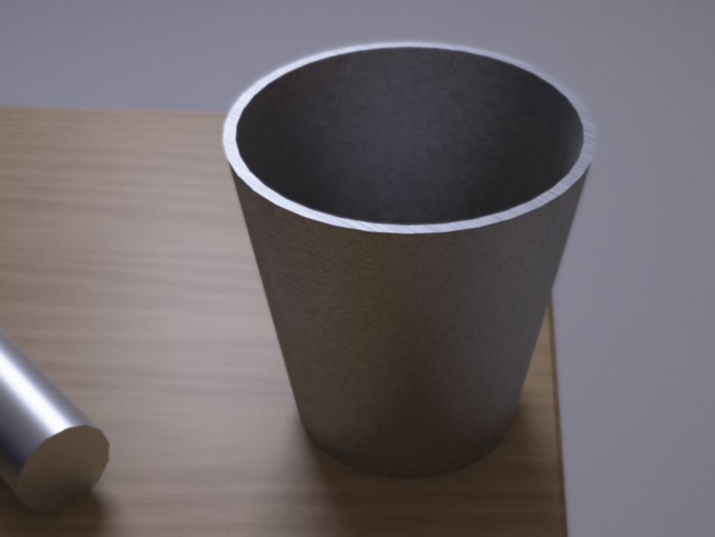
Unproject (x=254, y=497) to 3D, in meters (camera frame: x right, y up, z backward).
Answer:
(-0.028, -0.062, -0.314)

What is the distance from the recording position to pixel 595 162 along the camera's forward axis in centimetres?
212.7

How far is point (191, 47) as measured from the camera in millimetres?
2525

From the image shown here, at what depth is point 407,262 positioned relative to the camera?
0.258m

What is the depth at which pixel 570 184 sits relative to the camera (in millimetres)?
266

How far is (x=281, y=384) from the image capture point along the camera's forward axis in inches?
13.77

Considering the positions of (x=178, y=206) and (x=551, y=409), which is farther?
(x=178, y=206)

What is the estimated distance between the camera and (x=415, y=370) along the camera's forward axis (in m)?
0.285

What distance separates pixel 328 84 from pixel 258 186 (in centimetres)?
6.4

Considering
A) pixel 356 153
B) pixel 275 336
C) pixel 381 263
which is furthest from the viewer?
pixel 275 336

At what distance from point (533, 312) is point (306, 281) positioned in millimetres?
59

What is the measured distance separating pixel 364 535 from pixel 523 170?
0.107 metres

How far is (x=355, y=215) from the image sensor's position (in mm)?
344

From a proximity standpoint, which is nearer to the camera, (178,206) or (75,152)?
(178,206)

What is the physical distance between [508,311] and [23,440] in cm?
12.7

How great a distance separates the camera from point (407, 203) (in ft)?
1.132

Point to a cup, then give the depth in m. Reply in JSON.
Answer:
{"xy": [408, 300], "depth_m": 0.267}

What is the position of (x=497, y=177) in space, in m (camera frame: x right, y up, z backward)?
(0.039, 0.026, -0.329)
